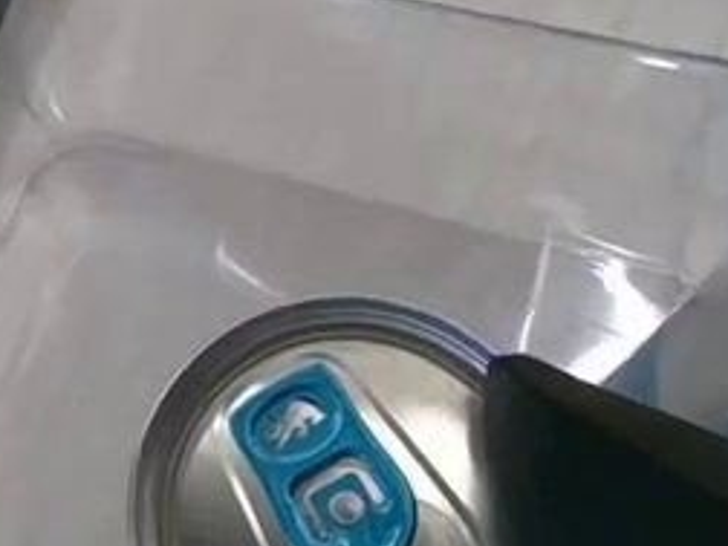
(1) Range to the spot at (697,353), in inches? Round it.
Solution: 7 in
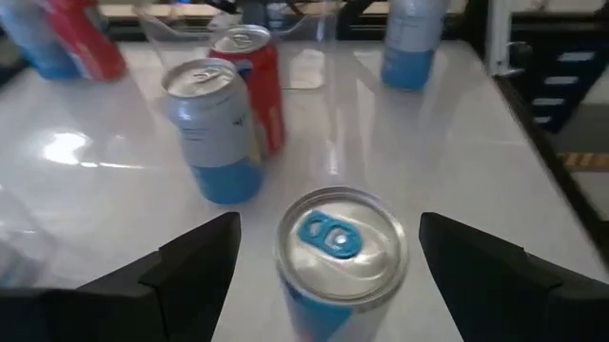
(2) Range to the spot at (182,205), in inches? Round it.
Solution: 12 in
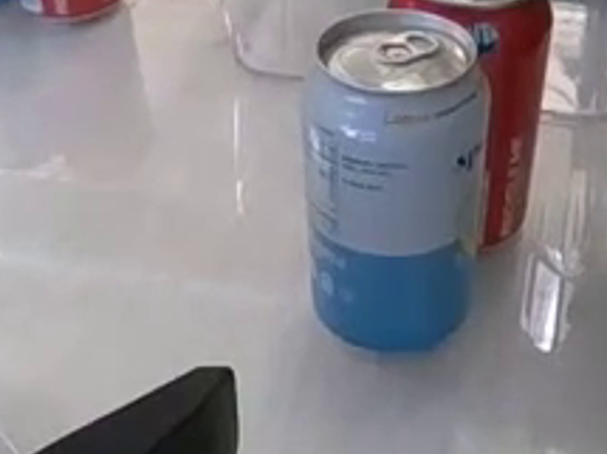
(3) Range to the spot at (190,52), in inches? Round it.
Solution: 22 in
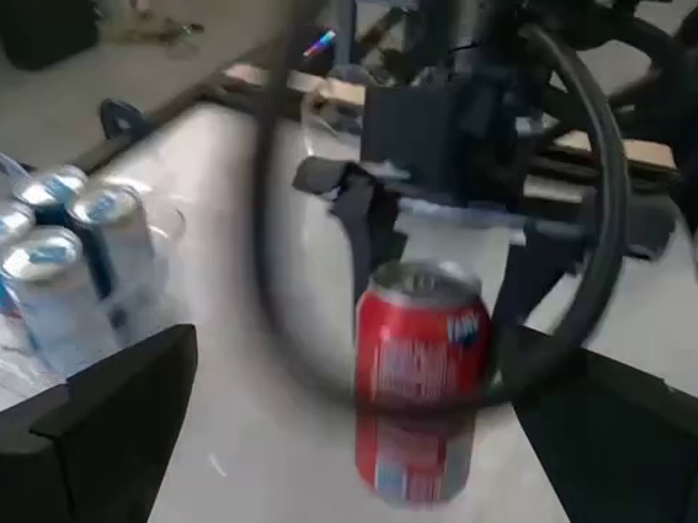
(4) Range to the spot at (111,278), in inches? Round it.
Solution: 14 in
